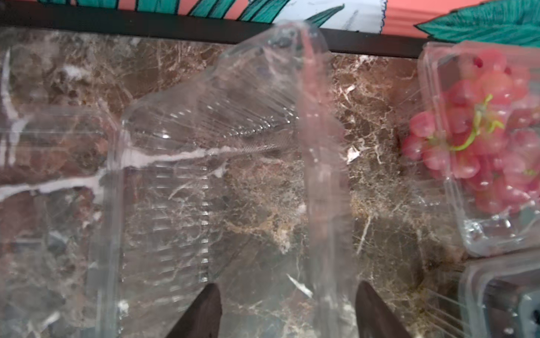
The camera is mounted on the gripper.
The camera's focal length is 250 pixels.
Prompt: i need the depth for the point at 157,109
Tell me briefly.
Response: Looks like 0.18 m.

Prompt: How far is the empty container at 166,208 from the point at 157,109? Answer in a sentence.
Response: They're about 0.07 m apart.

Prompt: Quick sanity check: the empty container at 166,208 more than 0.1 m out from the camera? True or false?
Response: true

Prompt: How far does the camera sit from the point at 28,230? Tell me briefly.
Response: Roughly 0.16 m from the viewpoint.

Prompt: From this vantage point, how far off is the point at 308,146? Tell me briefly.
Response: 0.20 m or so.

